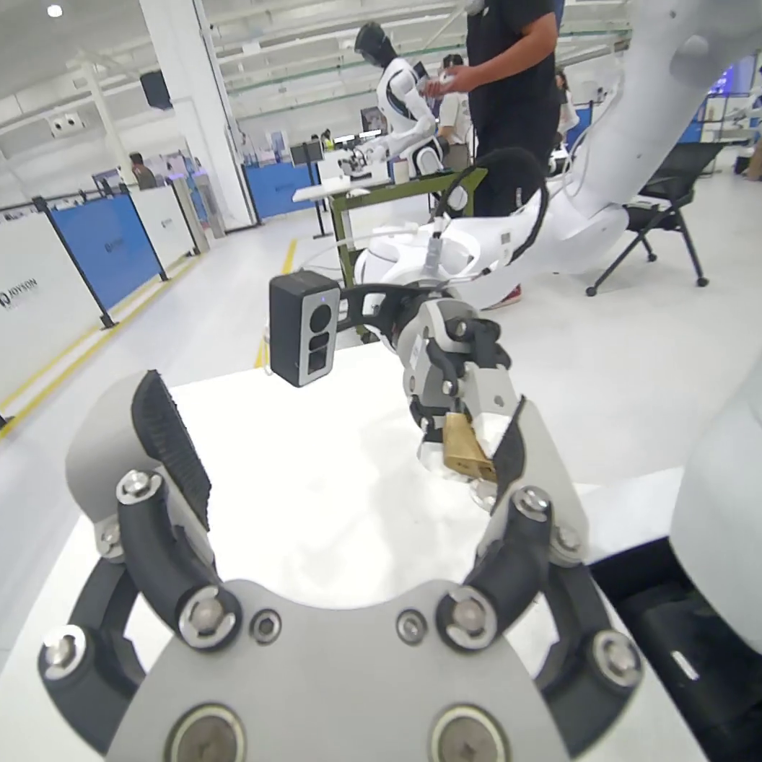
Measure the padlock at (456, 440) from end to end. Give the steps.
Real size: about 3.4 cm
Opposite edges: (445, 417), (476, 479)
Apparent size = sqrt((476 - 445)^2 + (479 - 417)^2) = 69 px
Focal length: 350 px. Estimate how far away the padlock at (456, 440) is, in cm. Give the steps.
Depth = focal length * real size / apparent size = 350 * 3.4 / 69 = 17.2 cm
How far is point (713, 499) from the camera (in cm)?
28.2
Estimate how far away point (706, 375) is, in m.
1.347
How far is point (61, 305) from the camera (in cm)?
257.5
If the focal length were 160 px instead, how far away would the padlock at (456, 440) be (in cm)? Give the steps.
Depth = focal length * real size / apparent size = 160 * 3.4 / 69 = 7.9 cm
